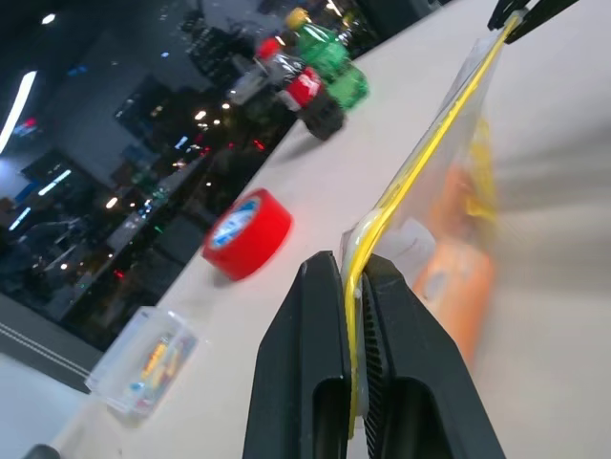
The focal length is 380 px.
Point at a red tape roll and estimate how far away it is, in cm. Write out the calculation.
Position in the image: (249, 233)
Edge pixels: (217, 267), (278, 202)
Apparent size = sqrt((278 - 217)^2 + (267 - 202)^2) = 89 px
Physical size ≈ 9.9 cm
Depth = focal length * physical size / apparent size = 380 * 9.9 / 89 = 42.3 cm
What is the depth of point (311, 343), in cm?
6.3
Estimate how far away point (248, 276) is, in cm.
41.5
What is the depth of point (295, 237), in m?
0.405
